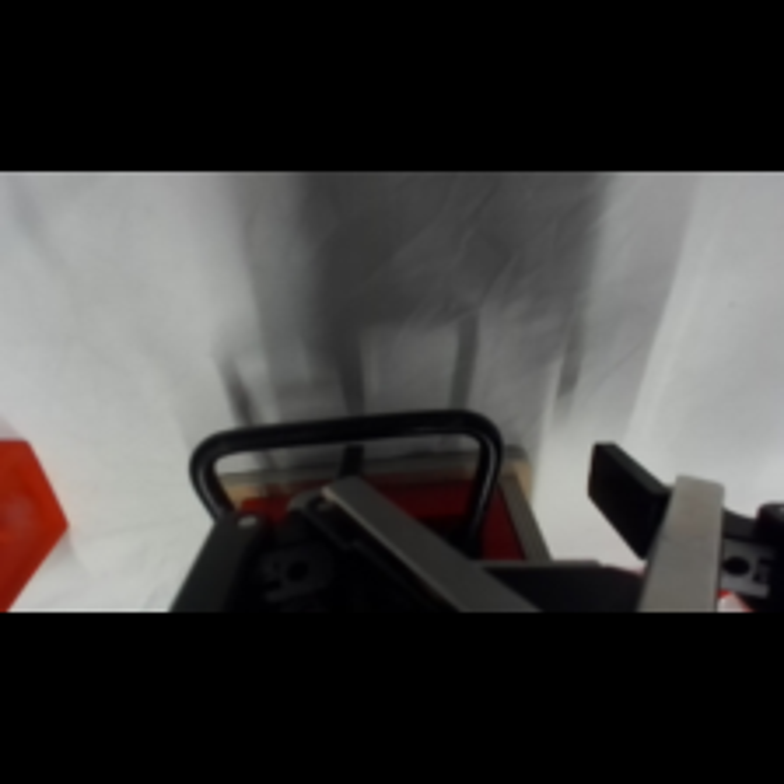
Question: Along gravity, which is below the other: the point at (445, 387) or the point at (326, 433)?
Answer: the point at (445, 387)

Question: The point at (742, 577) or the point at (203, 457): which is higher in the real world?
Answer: the point at (742, 577)

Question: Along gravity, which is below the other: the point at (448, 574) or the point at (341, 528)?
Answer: the point at (341, 528)

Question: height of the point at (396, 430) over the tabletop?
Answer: 4.9cm

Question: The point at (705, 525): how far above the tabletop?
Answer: 9.9cm

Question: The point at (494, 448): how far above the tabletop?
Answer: 5.1cm

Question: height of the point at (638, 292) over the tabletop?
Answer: 0.0cm

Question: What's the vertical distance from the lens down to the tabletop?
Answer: 15.8cm

